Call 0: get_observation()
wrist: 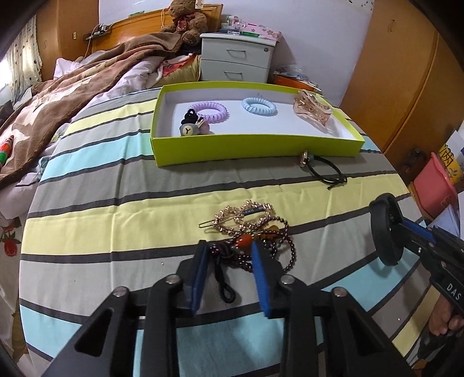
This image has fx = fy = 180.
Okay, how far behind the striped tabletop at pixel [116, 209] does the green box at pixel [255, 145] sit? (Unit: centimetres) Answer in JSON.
{"estimate_cm": 3.3}
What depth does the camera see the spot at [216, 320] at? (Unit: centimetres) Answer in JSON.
{"estimate_cm": 9.9}
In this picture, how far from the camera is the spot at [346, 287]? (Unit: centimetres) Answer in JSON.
{"estimate_cm": 11.5}
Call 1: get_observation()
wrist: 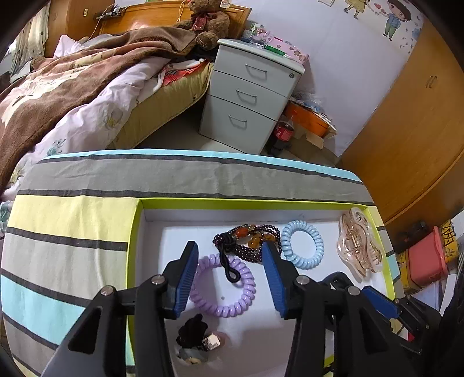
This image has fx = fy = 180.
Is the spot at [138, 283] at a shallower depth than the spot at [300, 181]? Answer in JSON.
{"estimate": true}
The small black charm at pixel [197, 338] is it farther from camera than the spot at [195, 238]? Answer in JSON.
{"estimate": false}
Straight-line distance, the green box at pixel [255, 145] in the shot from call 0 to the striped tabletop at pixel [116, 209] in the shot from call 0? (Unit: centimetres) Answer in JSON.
{"estimate_cm": 14.3}
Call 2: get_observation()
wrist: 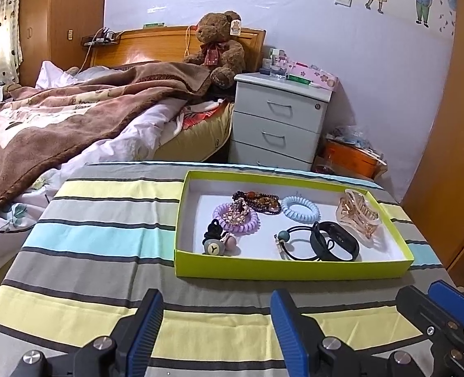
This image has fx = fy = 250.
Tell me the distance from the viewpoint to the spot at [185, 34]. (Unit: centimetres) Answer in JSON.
{"estimate_cm": 141.5}
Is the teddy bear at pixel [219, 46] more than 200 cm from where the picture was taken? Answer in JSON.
{"estimate": false}
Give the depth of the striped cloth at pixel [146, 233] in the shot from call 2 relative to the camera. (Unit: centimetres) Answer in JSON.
{"estimate_cm": 26.5}
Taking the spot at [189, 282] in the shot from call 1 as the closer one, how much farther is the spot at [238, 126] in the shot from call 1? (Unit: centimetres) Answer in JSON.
{"estimate_cm": 80.4}
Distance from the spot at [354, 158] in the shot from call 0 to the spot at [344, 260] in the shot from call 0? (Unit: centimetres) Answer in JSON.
{"estimate_cm": 17.2}
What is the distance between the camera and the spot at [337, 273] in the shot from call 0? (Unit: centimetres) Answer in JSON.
{"estimate_cm": 12.2}
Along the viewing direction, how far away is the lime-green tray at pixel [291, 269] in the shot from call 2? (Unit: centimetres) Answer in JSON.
{"estimate_cm": 22.3}
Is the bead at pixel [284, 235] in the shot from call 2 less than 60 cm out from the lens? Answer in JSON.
{"estimate": true}
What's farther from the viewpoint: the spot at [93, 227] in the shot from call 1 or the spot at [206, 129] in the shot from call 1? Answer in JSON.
{"estimate": "spot at [206, 129] in the shot from call 1"}
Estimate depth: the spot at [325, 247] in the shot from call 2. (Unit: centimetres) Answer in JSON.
{"estimate_cm": 25.9}
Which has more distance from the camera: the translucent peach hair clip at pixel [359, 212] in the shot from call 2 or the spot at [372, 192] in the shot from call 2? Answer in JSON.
{"estimate": "spot at [372, 192] in the shot from call 2"}
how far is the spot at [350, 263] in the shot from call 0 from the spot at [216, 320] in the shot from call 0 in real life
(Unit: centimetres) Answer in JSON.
{"estimate_cm": 12.5}
